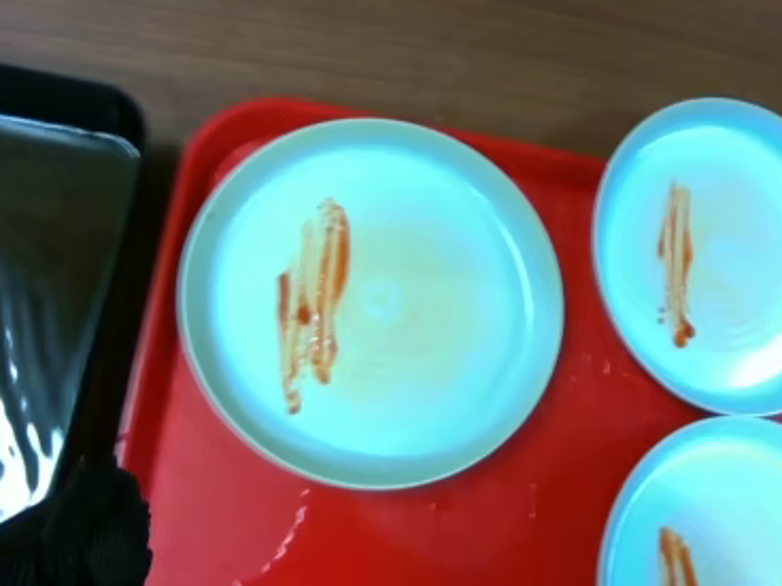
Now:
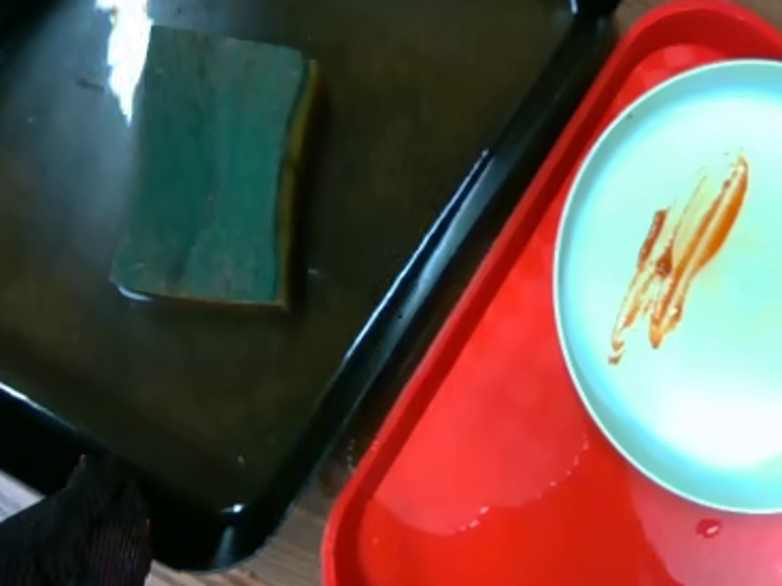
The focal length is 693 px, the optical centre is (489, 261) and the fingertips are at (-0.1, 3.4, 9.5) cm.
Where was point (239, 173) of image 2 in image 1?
out of view
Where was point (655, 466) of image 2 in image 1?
[372, 477]
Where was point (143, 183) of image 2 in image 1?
out of view
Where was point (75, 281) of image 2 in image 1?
out of view
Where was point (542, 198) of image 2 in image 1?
[166, 309]
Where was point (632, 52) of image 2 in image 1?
[199, 164]
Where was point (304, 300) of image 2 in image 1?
out of view
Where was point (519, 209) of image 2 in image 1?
[145, 326]
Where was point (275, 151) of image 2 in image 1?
out of view
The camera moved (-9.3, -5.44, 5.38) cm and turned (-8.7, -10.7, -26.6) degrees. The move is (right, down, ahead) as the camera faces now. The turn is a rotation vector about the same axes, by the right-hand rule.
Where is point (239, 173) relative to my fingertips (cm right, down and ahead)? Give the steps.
Match in image 1: out of view, so can't triangulate
Depth by eye ≈ 23.6 cm
Right of the camera = (x − centre x) × depth ÷ focal length = (239 − 489) × 23.6 ÷ 693 = -8.5 cm
Down from the camera = (y − centre y) × depth ÷ focal length = (173 − 261) × 23.6 ÷ 693 = -3.0 cm
Offset = (right, down, depth) − fingertips = (-8.5, -3.0, 23.6) − (-0.1, 3.4, 9.5) = (-8.4, -6.4, 14.1) cm
Between the fingers? no
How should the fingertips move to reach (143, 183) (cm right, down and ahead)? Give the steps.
Match in image 1: out of view, so can't triangulate
Depth by eye ≈ 23.2 cm
Right of the camera = (x − centre x) × depth ÷ focal length = (143 − 489) × 23.2 ÷ 693 = -11.6 cm
Down from the camera = (y − centre y) × depth ÷ focal length = (183 − 261) × 23.2 ÷ 693 = -2.6 cm
Offset = (right, down, depth) − fingertips = (-11.6, -2.6, 23.2) − (-0.1, 3.4, 9.5) = (-11.5, -6.0, 13.7) cm
Between the fingers? no
